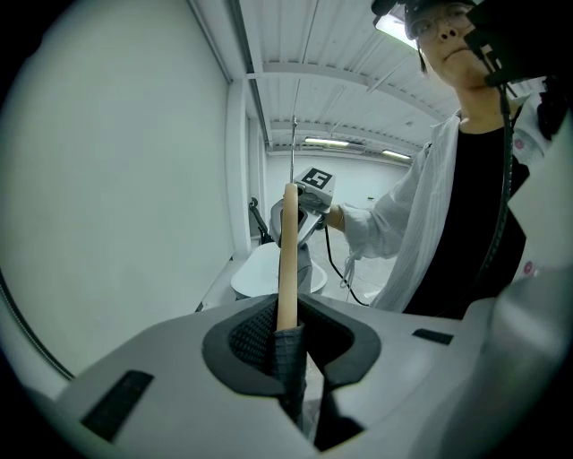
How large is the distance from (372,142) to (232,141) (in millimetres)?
4035

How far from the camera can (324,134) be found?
2924 mm

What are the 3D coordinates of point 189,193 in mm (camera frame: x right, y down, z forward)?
(-629, -233, 744)

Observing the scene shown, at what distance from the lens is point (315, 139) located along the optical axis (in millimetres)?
3106

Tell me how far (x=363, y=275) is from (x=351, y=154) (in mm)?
3818

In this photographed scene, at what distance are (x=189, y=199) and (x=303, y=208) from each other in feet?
2.72

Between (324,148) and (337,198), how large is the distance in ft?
5.92

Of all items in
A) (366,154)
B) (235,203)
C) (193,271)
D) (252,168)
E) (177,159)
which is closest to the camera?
(177,159)

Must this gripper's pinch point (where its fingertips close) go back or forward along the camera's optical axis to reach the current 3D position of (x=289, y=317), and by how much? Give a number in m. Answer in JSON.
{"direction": "back", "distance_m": 0.022}

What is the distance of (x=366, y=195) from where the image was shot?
460.7 centimetres

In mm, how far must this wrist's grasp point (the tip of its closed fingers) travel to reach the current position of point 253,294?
743

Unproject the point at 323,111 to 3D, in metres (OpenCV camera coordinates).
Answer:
(0.763, -2.451, 2.227)

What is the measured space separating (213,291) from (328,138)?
4074 mm

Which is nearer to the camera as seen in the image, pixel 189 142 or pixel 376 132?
pixel 189 142

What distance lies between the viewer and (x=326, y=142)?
3186 mm

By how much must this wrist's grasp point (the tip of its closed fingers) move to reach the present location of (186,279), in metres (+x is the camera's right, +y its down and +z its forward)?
(-0.627, 0.256, 0.583)

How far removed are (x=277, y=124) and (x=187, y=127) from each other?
2.84 m

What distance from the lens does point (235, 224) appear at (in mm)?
1502

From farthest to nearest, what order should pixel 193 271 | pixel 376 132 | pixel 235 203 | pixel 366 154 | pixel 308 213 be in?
1. pixel 366 154
2. pixel 376 132
3. pixel 235 203
4. pixel 193 271
5. pixel 308 213

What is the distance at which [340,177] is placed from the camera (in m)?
4.45

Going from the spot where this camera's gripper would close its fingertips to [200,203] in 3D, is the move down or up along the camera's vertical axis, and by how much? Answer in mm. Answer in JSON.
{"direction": "up", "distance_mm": 249}

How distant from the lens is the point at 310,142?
384.6cm

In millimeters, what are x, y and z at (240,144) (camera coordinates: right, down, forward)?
(-497, -905, 1261)

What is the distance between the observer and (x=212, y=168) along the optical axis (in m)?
1.04

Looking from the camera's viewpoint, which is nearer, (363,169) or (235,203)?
(235,203)

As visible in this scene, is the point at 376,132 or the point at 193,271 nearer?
the point at 193,271

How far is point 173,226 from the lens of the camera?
604 mm
